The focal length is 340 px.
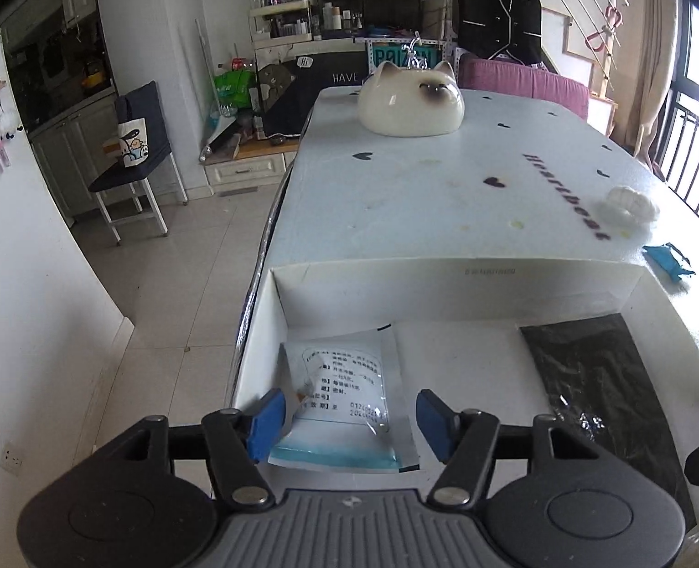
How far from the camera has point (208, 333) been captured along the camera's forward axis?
1.178 meters

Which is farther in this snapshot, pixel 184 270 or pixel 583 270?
pixel 184 270

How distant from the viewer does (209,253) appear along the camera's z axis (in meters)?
1.520

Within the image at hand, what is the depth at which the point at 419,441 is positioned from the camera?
15.8cm

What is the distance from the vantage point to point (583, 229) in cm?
30.0

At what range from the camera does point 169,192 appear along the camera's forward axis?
1.885 m

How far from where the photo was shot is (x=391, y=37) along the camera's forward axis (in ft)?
4.628

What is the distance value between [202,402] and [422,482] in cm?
102.1

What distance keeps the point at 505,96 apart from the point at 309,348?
35.36 inches

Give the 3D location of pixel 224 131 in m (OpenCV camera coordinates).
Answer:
(-0.732, -0.918, 1.774)

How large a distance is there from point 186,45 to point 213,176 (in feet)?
2.807

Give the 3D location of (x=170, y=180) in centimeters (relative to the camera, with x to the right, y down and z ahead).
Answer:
(-109.4, -65.8, 182.4)

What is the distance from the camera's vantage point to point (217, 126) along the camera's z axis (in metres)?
1.766

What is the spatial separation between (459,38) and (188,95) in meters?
1.474

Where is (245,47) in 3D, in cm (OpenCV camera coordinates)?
(-66.2, -155.9, 175.1)

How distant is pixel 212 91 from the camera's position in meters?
1.825

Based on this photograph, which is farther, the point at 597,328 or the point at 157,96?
the point at 157,96

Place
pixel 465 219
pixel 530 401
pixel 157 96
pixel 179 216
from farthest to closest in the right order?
1. pixel 179 216
2. pixel 157 96
3. pixel 465 219
4. pixel 530 401

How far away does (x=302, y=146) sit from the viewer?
469 mm

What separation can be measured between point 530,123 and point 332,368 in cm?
68.1

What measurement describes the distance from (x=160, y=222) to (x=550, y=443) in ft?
6.320

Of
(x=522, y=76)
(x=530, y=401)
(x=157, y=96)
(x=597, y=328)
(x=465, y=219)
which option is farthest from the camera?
(x=157, y=96)

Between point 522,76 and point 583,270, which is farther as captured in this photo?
point 522,76
